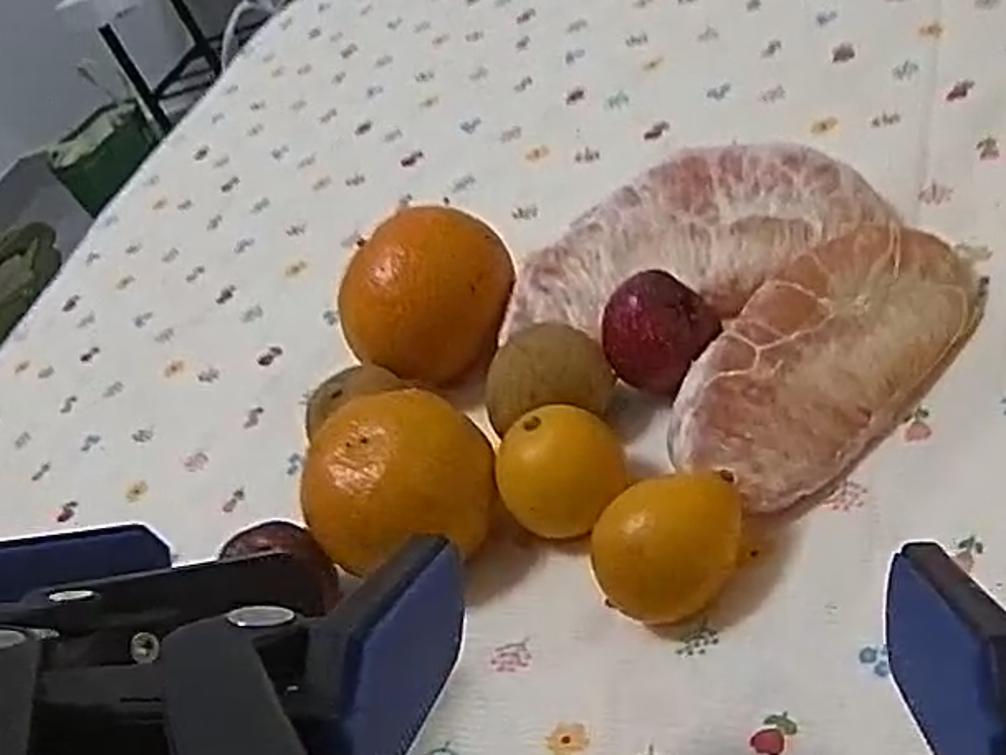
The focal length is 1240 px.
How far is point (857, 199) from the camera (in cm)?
27.0
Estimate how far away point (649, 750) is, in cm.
19.5
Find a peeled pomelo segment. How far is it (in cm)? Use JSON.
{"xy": [833, 350], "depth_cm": 23.1}
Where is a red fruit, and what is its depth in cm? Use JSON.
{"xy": [657, 328], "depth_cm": 25.2}
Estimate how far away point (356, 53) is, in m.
0.492
